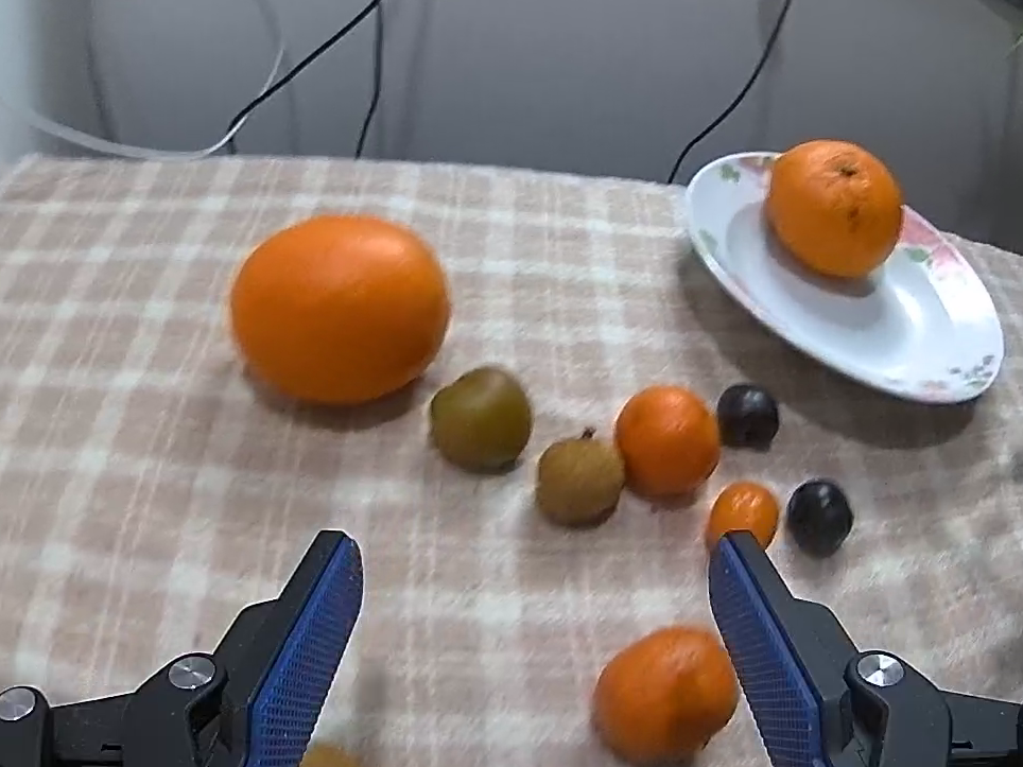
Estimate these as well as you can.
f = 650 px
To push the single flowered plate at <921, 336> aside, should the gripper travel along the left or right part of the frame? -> right
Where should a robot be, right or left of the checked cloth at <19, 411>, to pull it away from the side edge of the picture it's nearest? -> right
